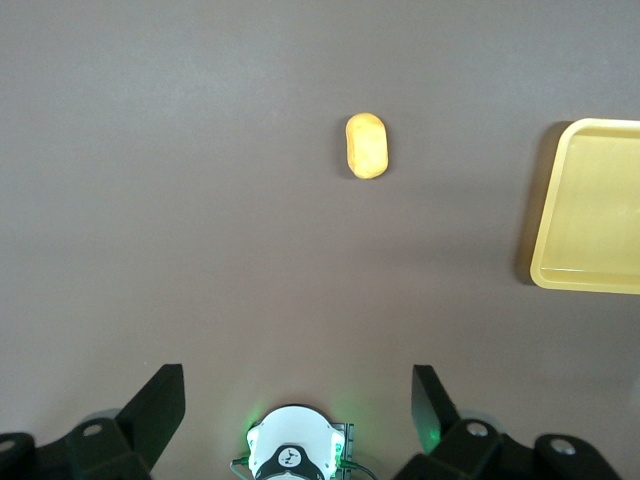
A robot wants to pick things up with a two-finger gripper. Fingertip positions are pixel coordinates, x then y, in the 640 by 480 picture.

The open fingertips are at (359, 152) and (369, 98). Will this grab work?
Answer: No

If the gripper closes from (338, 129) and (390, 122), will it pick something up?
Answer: Yes

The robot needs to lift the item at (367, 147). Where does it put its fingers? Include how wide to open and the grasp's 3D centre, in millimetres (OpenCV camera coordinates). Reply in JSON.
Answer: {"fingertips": [[340, 147], [393, 144]], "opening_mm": 77, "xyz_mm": [65, -145, 573]}

